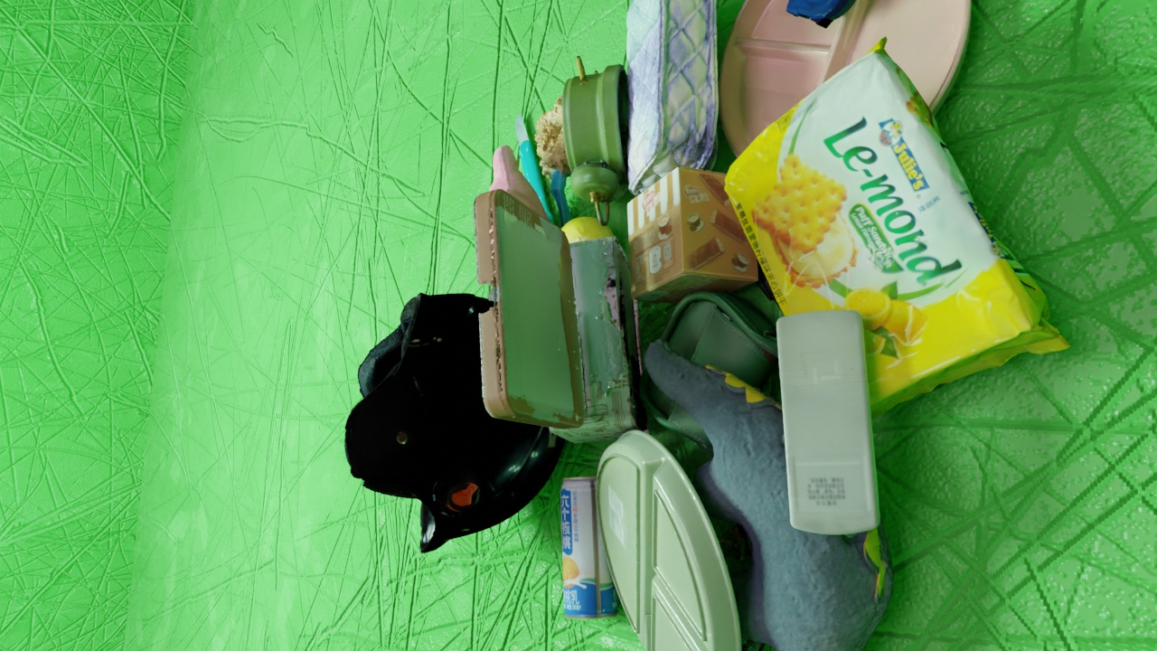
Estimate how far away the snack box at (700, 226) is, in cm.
73.3
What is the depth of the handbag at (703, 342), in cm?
71.6
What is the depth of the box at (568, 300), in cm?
71.8
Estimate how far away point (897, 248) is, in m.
0.56
